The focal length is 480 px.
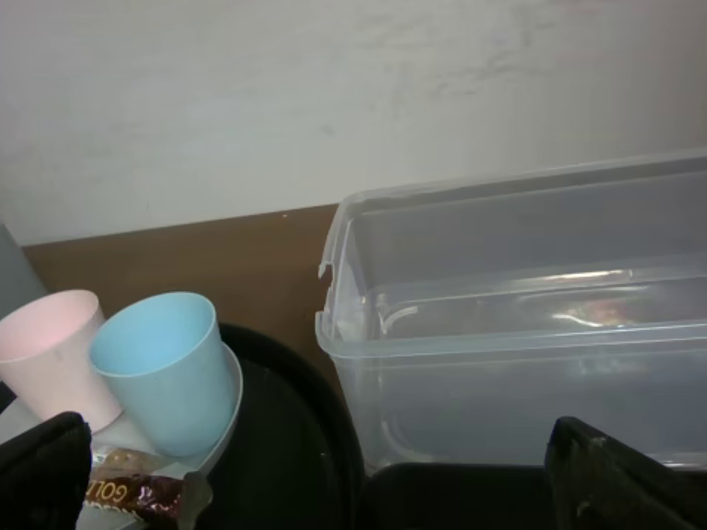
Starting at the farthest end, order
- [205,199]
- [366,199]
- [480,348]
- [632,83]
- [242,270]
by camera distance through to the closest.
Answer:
[205,199]
[632,83]
[242,270]
[366,199]
[480,348]

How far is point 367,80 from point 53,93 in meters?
0.39

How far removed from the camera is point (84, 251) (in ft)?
2.04

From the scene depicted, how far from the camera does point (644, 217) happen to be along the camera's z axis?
367 millimetres

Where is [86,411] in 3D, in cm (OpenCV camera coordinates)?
(-18.2, 10.0, 31.0)

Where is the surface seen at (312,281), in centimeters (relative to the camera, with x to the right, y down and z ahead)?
(-4.0, 1.6, 46.5)

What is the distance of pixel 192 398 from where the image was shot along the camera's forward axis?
26.5 centimetres

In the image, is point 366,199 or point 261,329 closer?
point 366,199

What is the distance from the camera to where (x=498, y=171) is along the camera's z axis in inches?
23.85

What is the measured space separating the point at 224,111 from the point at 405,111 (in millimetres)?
220

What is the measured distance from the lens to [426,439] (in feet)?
0.87

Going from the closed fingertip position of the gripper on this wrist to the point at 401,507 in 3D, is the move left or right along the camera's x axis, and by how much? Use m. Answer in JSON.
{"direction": "right", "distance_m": 0.030}

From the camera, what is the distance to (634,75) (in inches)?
21.46

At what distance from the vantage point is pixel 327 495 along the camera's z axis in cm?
26.3

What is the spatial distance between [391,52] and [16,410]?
496mm

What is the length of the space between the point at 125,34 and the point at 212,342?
45.0 cm

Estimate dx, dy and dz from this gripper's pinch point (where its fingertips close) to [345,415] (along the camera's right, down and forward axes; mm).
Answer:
(2, 57, 196)

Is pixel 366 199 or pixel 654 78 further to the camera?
pixel 654 78

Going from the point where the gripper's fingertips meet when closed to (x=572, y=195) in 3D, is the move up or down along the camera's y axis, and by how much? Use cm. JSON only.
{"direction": "up", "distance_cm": 8.6}

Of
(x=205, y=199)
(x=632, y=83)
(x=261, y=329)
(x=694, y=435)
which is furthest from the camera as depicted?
(x=205, y=199)

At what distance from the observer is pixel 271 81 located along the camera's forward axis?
55.7cm

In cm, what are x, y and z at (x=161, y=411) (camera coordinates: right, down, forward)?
(-10.9, 8.3, 26.3)

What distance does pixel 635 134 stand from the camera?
578 mm

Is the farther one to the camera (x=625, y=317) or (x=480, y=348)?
(x=625, y=317)

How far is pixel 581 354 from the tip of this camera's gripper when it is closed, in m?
0.16

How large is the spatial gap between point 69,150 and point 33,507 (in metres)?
0.65

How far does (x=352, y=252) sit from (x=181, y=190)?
15.30 inches
